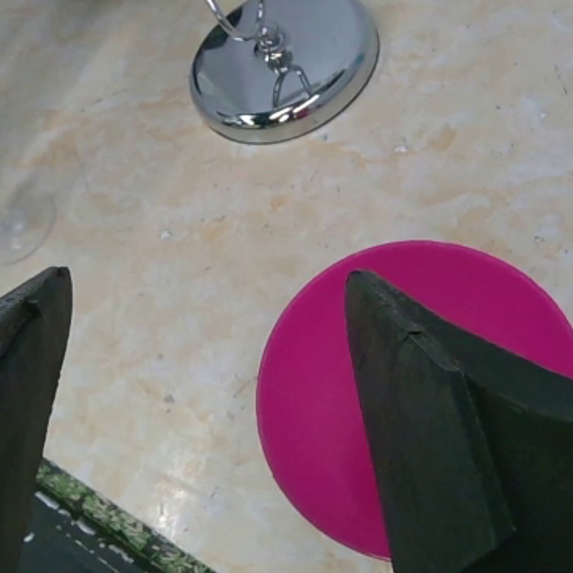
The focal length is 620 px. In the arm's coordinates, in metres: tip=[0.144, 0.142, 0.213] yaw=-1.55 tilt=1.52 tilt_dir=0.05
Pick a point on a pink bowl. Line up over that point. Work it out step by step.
Pink bowl: at (313, 441)
Going straight down, the gripper lands at: (269, 348)
Error right in the image ≈ 0.009 m
Error up in the image ≈ -0.025 m
Image right, in the arm's axes = (cos(yaw), sin(yaw)) = (cos(-1.55), sin(-1.55)) = (0.021, -1.000)
Image up, in the arm's axes = (-sin(yaw), cos(yaw)) = (1.000, 0.021)
Move = error right · image right + error up · image up = 0.009 · (0.021, -1.000) + (-0.025) · (1.000, 0.021) = (-0.025, -0.010) m
New position = tip + move = (0.144, 0.142) + (-0.025, -0.010) = (0.119, 0.132) m
Distance to move = √((-0.025)² + (-0.010)²) = 0.027 m
Lined up before the move (within 0.02 m)? 0.027 ≥ 0.02, so no
